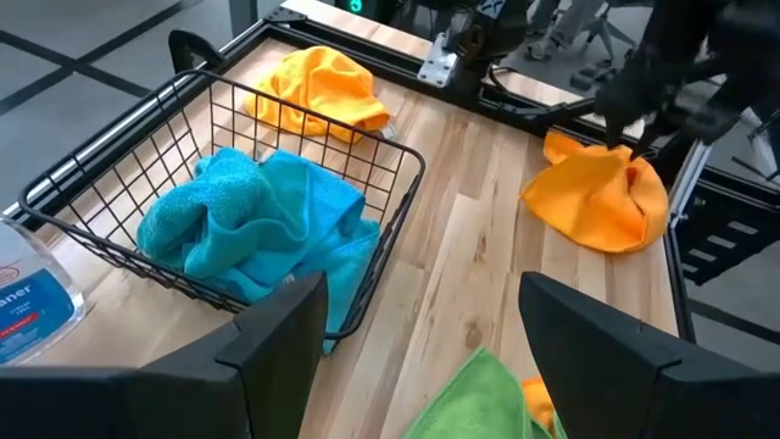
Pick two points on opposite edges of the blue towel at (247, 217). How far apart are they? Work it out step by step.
Real size ≈ 19.5 cm
Opposite edges: (175, 188), (367, 267)
Size in pixels = √((367 − 175)² + (267 − 188)²) = 208 px
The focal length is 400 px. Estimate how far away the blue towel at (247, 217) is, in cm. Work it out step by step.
Depth = focal length × real size / size in pixels = 400 × 19.5 / 208 = 37.5 cm
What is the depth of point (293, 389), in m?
0.080
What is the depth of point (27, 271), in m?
0.299
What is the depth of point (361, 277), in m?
0.412
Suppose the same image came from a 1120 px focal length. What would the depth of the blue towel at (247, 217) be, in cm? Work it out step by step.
Depth = focal length × real size / size in pixels = 1120 × 19.5 / 208 = 105.0 cm
